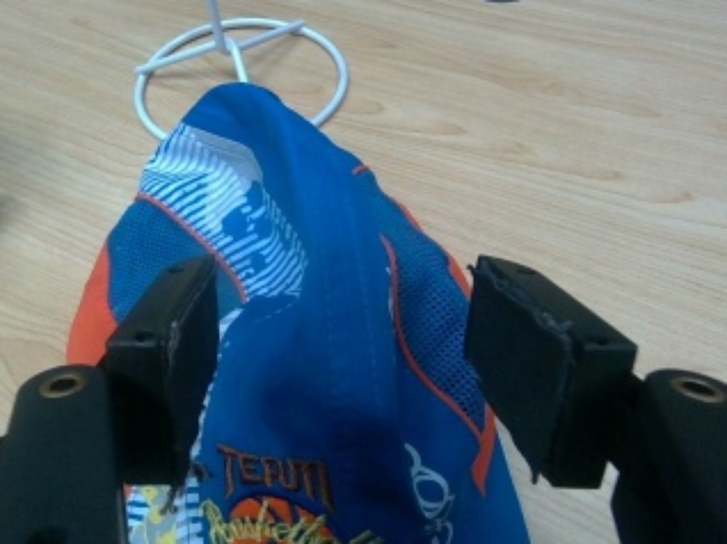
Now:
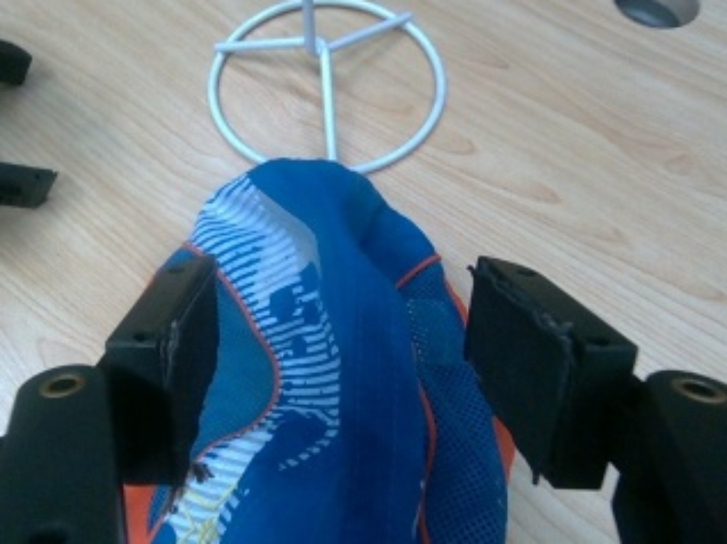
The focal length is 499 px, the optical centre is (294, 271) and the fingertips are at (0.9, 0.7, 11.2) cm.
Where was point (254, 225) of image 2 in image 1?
[197, 167]
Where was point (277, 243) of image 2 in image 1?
[221, 176]
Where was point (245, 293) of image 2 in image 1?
[198, 226]
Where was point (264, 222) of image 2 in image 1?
[205, 162]
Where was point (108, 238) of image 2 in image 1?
[58, 239]
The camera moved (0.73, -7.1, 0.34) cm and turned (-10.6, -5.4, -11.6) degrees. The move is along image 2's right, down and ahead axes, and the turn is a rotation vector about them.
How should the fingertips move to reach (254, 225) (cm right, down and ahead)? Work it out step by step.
In image 1: (197, 167)
Lens distortion: small
Corrected for the turn = (197, 167) rotated by (10.6, 5.4, 11.6) degrees = (274, 54)
Disparity in y = 54 - 225 = -171 px
Pixels from centre = 54 - 271 = -217 px
Depth = (focal length * move down - pixels from centre * move ahead) / disparity = (499 * (-7.1) - (-217) * 0.34) / (-171) = (-3542.9 - (-73.78)) / (-171) = -3469.12 / (-171) = 20.3 cm
Right of the camera = (x - centre x) * depth / focal length = (254 - 294) * 20.3 / 499 = -1.6 cm
Down from the camera = (y - centre y) * depth / focal length = (225 - 271) * 20.3 / 499 = -1.9 cm
From the fingertips = (right, down, depth) - fingertips = (-1.6, -1.9, 20.3) - (0.9, 0.7, 11.2) = (-2.5, -2.6, 9.1) cm
Is that point where the fingertips would close? no
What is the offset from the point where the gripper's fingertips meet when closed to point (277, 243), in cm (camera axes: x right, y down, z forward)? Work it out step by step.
In image 1: (221, 176)
Lens distortion: small
Corrected for the turn = (221, 176) rotated by (10.6, 5.4, 11.6) degrees = (297, 69)
Disparity in y = 69 - 243 = -174 px
Pixels from centre = 69 - 271 = -202 px
Depth = (focal length * move down - pixels from centre * move ahead) / disparity = (499 * (-7.1) - (-202) * 0.34) / (-174) = (-3542.9 - (-68.68)) / (-174) = -3474.22 / (-174) = 20.0 cm
Right of the camera = (x - centre x) * depth / focal length = (277 - 294) * 20.0 / 499 = -0.7 cm
Down from the camera = (y - centre y) * depth / focal length = (243 - 271) * 20.0 / 499 = -1.1 cm
From the fingertips = (right, down, depth) - fingertips = (-0.7, -1.1, 20.0) - (0.9, 0.7, 11.2) = (-1.6, -1.8, 8.8) cm
Is that point where the fingertips would close? no
